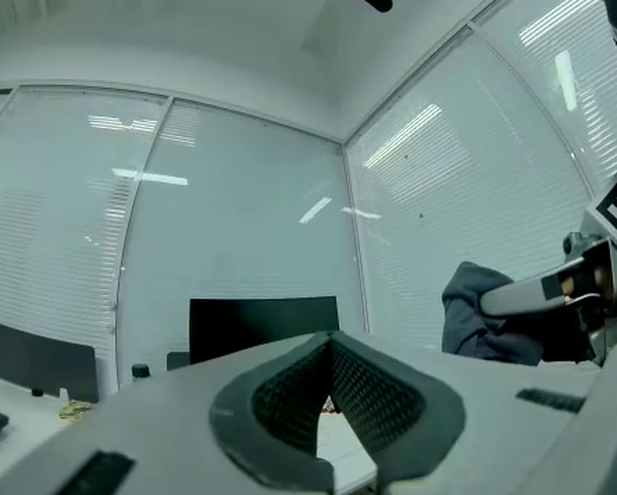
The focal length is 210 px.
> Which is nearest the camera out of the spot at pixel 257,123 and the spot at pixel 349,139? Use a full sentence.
From the camera's viewpoint, the closer of the spot at pixel 257,123 and the spot at pixel 349,139 is the spot at pixel 257,123.
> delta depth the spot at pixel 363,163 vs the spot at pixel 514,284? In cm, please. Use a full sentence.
From the camera, the spot at pixel 363,163 is more distant than the spot at pixel 514,284 by 125 centimetres.
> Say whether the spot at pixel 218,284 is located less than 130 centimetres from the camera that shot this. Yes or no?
Yes.
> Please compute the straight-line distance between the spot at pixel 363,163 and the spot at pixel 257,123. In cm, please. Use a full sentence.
Taking depth into account, the spot at pixel 363,163 and the spot at pixel 257,123 are 80 centimetres apart.
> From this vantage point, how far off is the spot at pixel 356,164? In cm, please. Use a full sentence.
The depth at the spot at pixel 356,164 is 147 centimetres.
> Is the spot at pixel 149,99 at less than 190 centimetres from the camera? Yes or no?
Yes.
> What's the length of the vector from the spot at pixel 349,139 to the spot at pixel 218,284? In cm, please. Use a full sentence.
The spot at pixel 218,284 lies at a distance from the spot at pixel 349,139 of about 142 centimetres.
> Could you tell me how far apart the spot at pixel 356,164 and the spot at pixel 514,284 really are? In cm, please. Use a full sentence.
The distance separating the spot at pixel 356,164 and the spot at pixel 514,284 is roughly 149 centimetres.
